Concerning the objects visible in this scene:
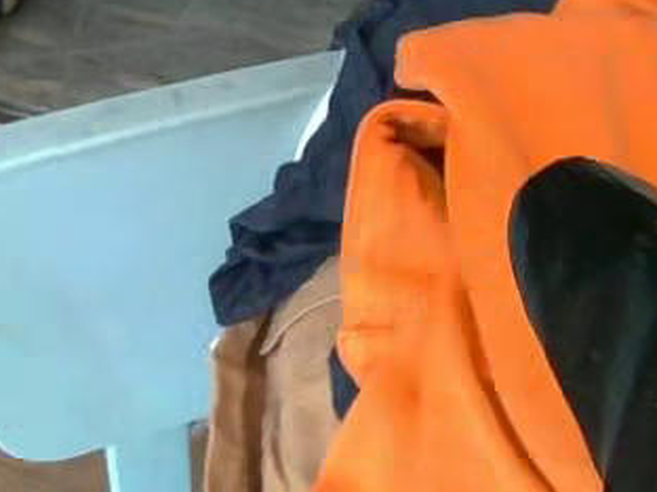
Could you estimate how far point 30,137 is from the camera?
0.326m

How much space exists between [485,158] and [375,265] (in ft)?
0.126

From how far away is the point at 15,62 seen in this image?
4.409 ft

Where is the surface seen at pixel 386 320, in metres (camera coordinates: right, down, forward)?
(0.013, 0.018, 0.214)

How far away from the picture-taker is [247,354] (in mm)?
299

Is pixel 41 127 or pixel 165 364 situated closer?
pixel 41 127

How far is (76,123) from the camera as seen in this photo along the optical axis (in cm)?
33.3

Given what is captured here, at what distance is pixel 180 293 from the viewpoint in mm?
392

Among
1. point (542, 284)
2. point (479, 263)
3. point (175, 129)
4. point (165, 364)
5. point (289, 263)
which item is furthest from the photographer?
point (165, 364)

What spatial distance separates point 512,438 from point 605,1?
190mm

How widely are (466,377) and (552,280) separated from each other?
97 mm

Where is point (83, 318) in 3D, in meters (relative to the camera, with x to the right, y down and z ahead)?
(-0.109, 0.033, 0.376)

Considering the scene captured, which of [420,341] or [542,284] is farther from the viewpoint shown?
[420,341]

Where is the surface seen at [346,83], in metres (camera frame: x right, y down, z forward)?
(0.006, -0.061, 0.319)

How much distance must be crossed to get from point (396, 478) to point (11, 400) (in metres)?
0.243

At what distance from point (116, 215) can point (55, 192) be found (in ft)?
0.097

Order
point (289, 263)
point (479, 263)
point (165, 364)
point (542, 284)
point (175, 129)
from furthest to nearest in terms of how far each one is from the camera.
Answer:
point (165, 364)
point (175, 129)
point (289, 263)
point (479, 263)
point (542, 284)

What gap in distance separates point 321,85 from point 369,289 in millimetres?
163

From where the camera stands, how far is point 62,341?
37.8 centimetres

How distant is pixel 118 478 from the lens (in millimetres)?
483

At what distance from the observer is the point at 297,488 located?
0.251m

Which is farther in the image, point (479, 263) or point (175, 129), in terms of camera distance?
point (175, 129)

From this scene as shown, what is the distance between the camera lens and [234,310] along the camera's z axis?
0.964 ft
